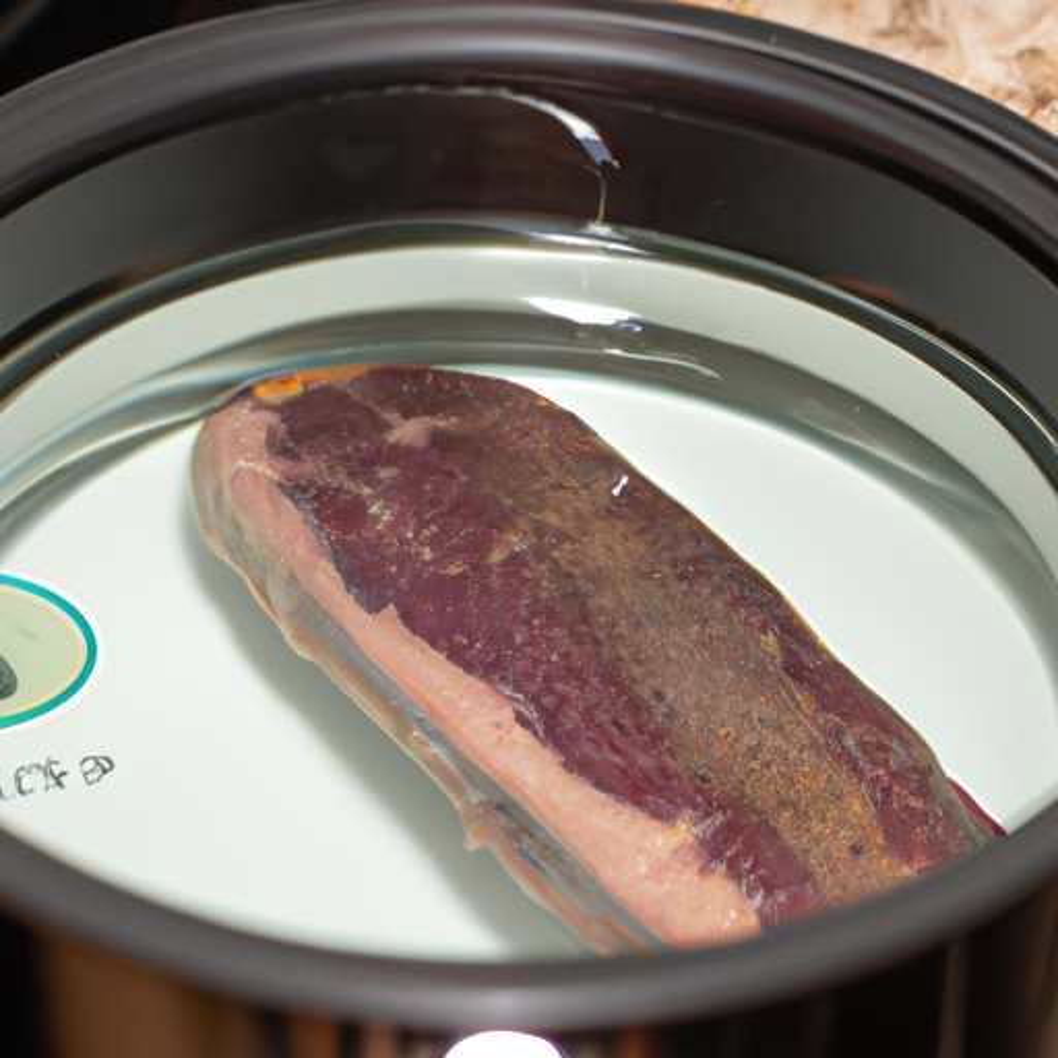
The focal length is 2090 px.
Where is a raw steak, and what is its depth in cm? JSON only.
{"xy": [567, 654], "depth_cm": 45.4}
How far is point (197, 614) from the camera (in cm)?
48.8
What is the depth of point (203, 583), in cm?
49.6
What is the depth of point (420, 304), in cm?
56.5
